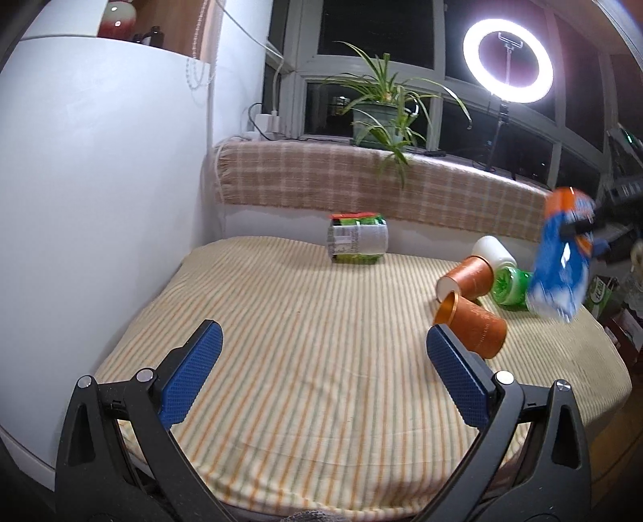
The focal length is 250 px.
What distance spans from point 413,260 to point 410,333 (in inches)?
8.29

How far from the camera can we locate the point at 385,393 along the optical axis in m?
0.211

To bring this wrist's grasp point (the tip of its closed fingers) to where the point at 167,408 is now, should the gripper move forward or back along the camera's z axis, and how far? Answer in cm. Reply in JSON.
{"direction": "back", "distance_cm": 7.6}

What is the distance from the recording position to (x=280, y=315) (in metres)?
0.305

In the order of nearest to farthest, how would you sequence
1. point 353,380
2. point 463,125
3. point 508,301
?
point 353,380, point 508,301, point 463,125

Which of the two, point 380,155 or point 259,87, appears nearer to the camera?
point 380,155

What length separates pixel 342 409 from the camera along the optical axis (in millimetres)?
194

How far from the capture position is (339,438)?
0.167 metres

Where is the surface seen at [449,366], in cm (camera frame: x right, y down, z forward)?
(5.0, 4.4, 8.0)

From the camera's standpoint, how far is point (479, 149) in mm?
1050

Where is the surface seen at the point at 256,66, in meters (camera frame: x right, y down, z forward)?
(-0.198, -0.575, 0.575)

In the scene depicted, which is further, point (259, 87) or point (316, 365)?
point (259, 87)

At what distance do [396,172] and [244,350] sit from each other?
407 mm

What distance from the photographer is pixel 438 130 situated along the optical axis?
1.027m

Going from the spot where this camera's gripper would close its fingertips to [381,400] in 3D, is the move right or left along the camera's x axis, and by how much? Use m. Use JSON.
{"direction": "right", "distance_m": 0.058}

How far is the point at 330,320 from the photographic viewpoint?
1.003 ft

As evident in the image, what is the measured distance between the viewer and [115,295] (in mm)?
269

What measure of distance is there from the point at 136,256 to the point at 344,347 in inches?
13.38

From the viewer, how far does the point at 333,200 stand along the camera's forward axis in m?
0.494

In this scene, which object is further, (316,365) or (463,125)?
(463,125)

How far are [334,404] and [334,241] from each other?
26.5 centimetres

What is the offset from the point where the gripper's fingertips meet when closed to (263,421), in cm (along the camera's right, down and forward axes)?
(-5.0, 11.0, 4.4)

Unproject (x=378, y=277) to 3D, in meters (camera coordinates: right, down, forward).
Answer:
(0.094, 0.039, 0.404)

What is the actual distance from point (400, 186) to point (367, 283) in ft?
0.696

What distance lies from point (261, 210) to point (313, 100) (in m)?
0.889

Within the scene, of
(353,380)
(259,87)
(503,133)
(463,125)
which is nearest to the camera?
(353,380)

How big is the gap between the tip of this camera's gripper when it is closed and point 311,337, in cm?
15.9
